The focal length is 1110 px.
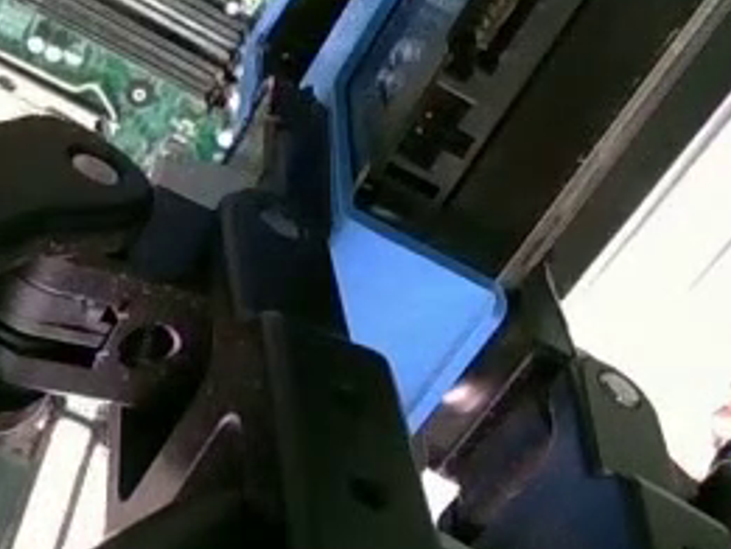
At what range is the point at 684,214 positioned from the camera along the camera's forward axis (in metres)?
0.50

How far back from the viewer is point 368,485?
0.273 ft

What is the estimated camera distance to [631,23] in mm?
134

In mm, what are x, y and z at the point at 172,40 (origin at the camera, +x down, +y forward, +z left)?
(-91, 430, 76)

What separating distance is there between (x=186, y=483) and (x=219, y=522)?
0.02 metres

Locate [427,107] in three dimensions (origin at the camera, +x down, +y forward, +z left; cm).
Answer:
(-2.1, 13.9, -0.8)

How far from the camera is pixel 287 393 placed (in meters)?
0.09

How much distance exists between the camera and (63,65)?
44.0 cm

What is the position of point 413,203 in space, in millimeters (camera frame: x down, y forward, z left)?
(-9, 143, -6)

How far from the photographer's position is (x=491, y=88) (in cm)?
13.8

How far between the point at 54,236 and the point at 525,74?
6.5 cm

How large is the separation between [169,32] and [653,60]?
32.1 cm

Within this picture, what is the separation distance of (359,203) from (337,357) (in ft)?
0.16

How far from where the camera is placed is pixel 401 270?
13.5 centimetres

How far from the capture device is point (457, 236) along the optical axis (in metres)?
0.14

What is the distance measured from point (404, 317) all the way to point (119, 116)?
0.34 meters

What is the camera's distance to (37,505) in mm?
477

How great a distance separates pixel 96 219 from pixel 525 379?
5.8cm
